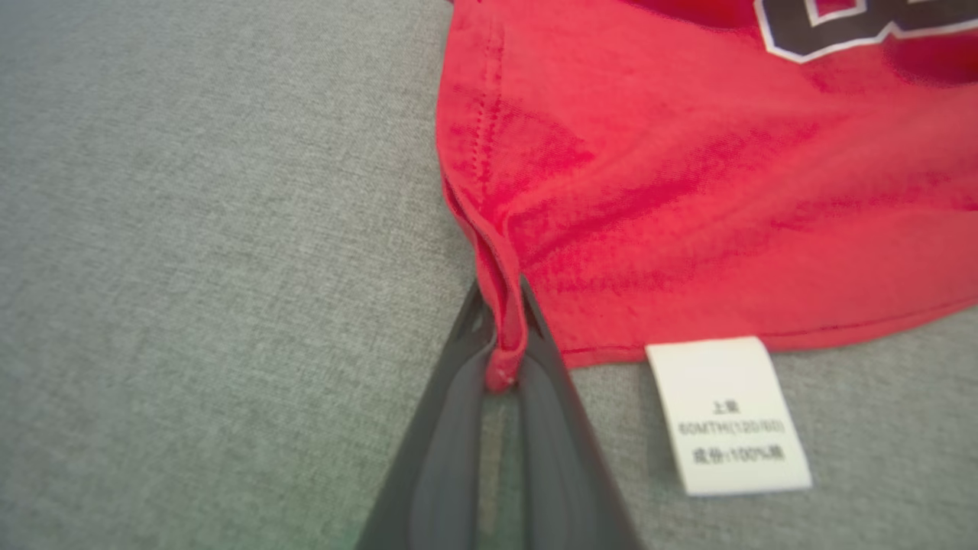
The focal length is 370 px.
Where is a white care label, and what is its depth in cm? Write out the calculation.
Pixel: (738, 451)
Edges: (709, 341), (750, 492)
Apparent size = sqrt((750 - 709)^2 + (492 - 341)^2) = 156 px
Real size: about 3.2 cm
Depth = focal length * real size / apparent size = 370 * 3.2 / 156 = 7.6 cm
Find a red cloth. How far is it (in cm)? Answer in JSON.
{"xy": [718, 186], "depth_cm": 11.5}
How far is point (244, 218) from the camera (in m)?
0.10
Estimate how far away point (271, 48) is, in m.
0.14
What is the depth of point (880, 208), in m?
0.11
